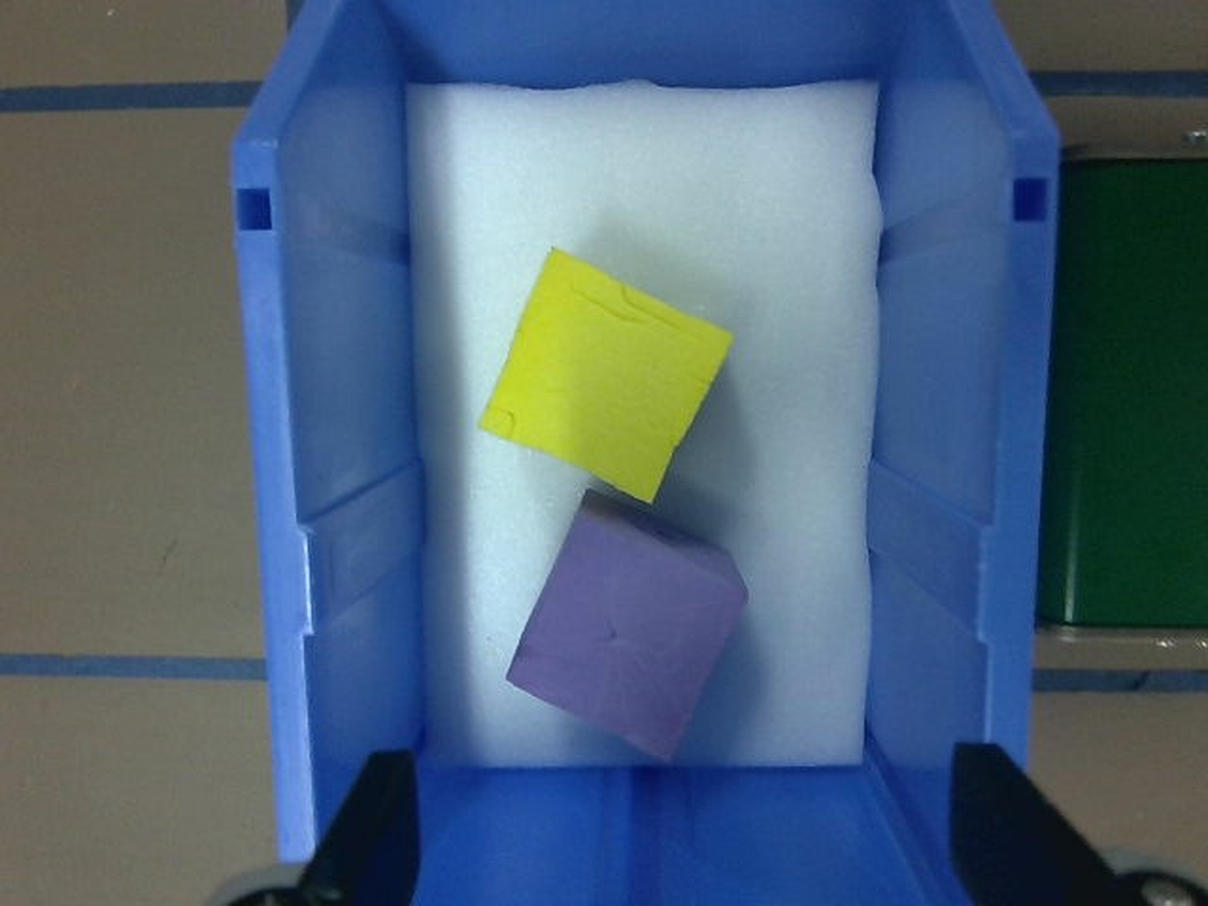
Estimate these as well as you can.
Set the gripper width for the yellow block at (606, 372): how wide is it?
6.0 cm.
How much distance separates the camera from the yellow block at (606, 372)?
26.6 cm.
distance the yellow block at (606, 372) and the blue bin at (323, 474)
8.8 cm.
What's the range from the camera to the purple block at (629, 625)?
27.4 cm.
